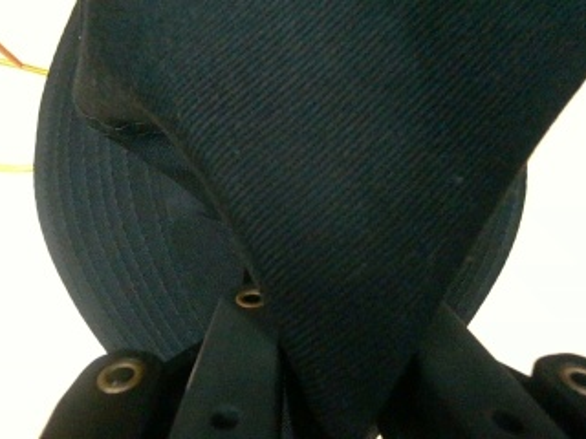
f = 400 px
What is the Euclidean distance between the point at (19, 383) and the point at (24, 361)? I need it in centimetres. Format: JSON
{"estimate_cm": 1.5}
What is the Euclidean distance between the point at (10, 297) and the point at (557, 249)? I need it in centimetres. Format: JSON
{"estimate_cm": 41.5}
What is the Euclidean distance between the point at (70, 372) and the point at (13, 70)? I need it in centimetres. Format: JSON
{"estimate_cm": 22.6}
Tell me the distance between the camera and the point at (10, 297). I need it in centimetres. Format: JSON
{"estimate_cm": 26.8}
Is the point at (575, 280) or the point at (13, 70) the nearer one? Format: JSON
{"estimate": "point at (13, 70)"}
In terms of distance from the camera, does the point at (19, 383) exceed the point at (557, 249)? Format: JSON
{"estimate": false}
